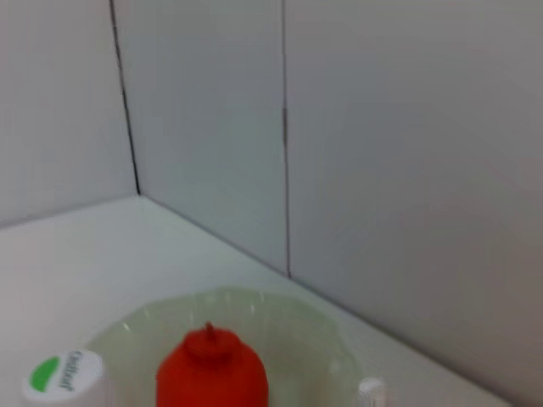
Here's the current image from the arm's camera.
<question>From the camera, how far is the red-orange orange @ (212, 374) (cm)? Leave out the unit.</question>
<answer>37.8</answer>
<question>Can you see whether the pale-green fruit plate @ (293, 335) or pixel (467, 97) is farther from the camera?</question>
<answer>pale-green fruit plate @ (293, 335)</answer>
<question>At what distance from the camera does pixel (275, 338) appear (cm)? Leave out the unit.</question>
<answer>45.6</answer>
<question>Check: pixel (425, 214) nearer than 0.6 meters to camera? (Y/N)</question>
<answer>Y</answer>
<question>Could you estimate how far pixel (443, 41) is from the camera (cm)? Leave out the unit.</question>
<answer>37.2</answer>
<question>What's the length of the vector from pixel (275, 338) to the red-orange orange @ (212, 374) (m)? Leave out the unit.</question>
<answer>0.091</answer>
